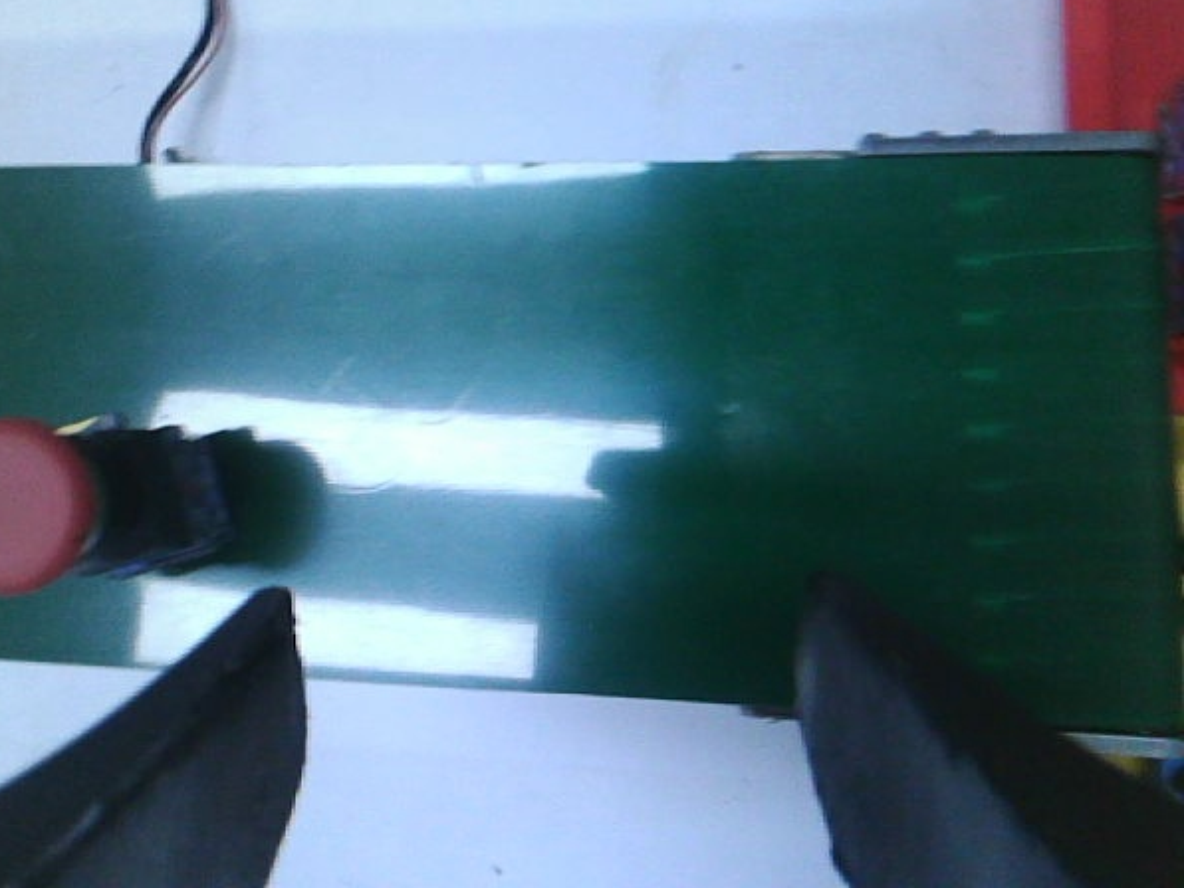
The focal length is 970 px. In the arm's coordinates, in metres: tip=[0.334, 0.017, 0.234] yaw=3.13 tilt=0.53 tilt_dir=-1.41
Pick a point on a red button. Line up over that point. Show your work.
Red button: at (8, 490)
Spot straight below the gripper: (619, 598)
Gap right in the image ≈ -0.095 m
Gap up in the image ≈ 0.025 m
Image right, in the arm's axes = (cos(yaw), sin(yaw)) = (cos(3.13), sin(3.13)) = (-1.000, 0.012)
Image up, in the arm's axes = (-sin(yaw), cos(yaw)) = (-0.012, -1.000)
Move = gap right × image right + gap up × image up = -0.095 × (-1.000, 0.012) + 0.025 × (-0.012, -1.000) = (0.095, -0.026) m
Goal = tip + move = (0.334, 0.017) + (0.095, -0.026) = (0.429, -0.009) m
Length of the move = √(0.095² + (-0.026)²) = 0.098 m
Lined up before moving (within 0.02 m)? 0.098 ≥ 0.02, so no
